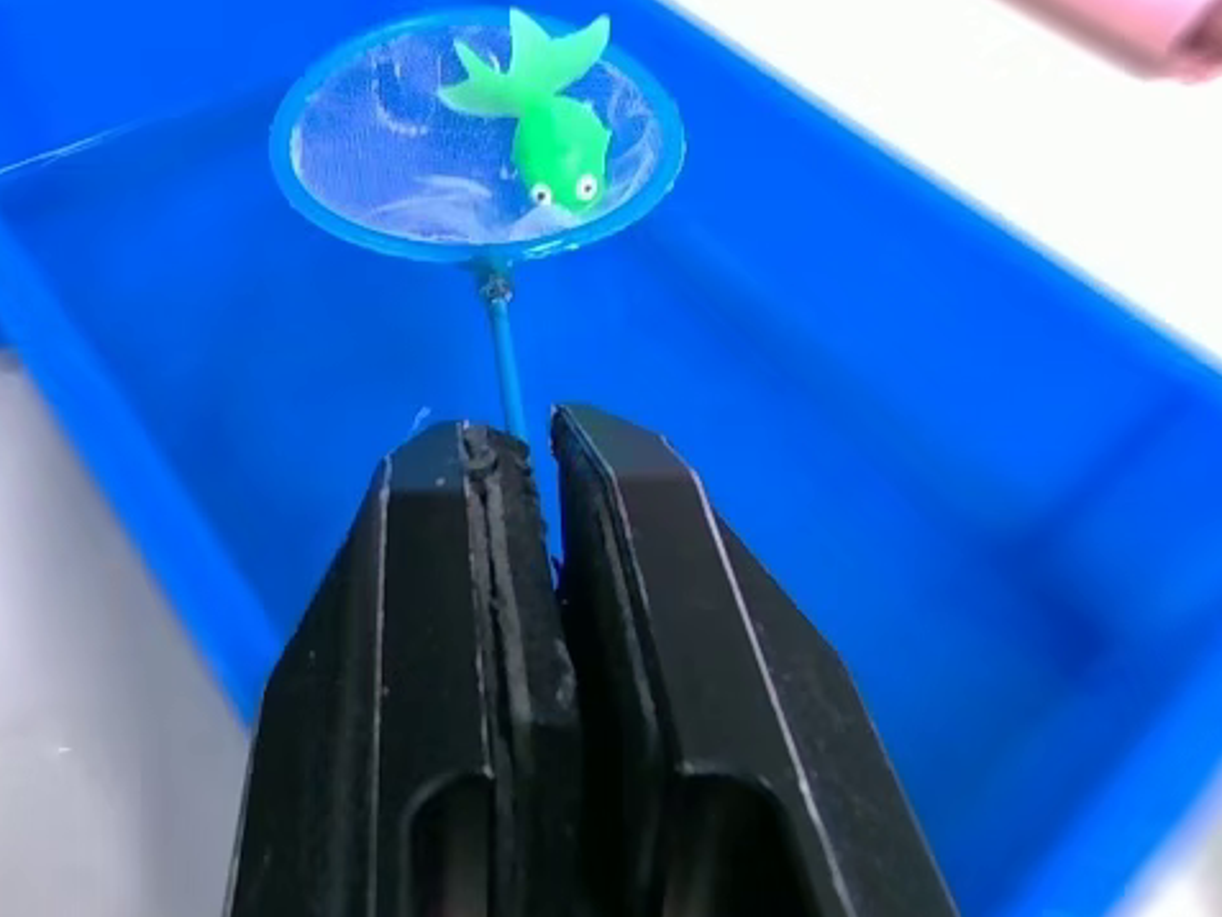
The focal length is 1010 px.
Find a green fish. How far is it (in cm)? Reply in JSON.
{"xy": [562, 144], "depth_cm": 18.2}
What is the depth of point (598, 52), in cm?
19.3
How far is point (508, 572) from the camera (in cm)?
6.8
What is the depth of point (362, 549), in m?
0.069
